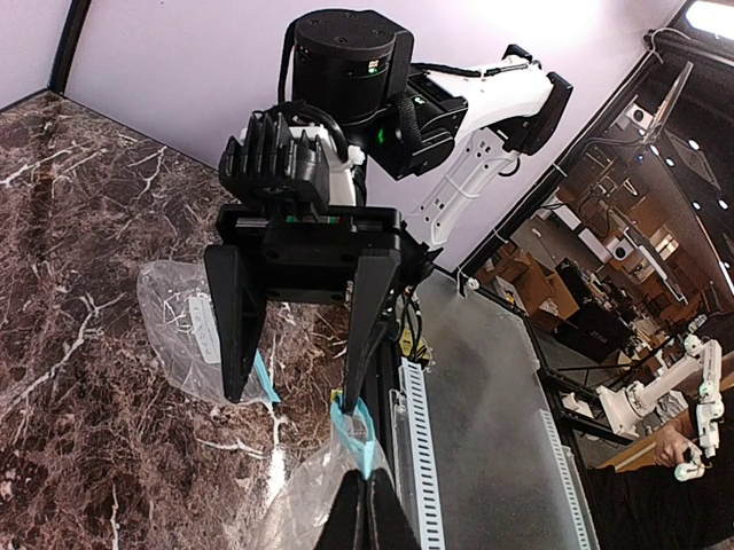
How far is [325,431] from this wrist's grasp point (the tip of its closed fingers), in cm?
36.1

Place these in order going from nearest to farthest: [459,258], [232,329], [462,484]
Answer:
[232,329] < [462,484] < [459,258]

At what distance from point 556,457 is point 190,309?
69.5 centimetres

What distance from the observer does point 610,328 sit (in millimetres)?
3225

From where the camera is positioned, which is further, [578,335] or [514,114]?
[578,335]

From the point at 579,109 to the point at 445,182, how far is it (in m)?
0.405

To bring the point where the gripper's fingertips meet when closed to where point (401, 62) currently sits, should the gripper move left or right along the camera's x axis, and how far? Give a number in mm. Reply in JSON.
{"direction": "right", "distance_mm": 25}

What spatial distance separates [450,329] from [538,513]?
38.3 cm

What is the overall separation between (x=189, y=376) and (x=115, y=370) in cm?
8.0

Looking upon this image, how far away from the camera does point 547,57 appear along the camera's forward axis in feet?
1.984

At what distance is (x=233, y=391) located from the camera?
186 millimetres

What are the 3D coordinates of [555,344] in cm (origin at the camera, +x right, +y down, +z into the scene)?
(178.7, 60.9, 320.5)

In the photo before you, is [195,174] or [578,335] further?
[578,335]

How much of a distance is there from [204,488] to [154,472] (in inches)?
1.93

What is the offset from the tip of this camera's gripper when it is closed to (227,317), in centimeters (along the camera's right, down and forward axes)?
(-6.7, -3.3, 9.6)

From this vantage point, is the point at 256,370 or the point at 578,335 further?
the point at 578,335

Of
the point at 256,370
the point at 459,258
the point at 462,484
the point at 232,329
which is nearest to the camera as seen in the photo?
the point at 232,329

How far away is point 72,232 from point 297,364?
33.7cm

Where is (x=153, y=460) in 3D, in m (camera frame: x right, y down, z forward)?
(-0.184, 0.166, 0.297)

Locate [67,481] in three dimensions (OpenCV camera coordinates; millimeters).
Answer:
(-241, 170, 234)

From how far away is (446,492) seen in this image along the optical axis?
45.5 centimetres

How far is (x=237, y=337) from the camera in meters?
0.191

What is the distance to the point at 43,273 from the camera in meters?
0.342

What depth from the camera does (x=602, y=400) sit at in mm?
891

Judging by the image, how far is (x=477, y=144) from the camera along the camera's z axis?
49.6 centimetres

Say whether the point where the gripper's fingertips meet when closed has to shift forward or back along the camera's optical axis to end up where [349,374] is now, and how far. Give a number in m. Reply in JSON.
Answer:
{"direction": "forward", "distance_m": 0.090}

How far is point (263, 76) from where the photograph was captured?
0.638 m
